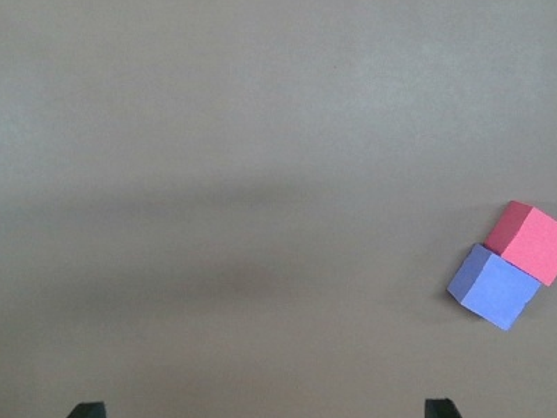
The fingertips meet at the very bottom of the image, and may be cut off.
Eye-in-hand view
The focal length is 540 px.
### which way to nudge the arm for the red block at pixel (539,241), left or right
right

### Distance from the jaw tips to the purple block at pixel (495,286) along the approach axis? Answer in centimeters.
37.0 cm

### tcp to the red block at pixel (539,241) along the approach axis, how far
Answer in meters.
0.371 m

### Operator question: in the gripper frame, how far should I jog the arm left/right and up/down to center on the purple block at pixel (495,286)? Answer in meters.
right 0.207 m, down 0.058 m

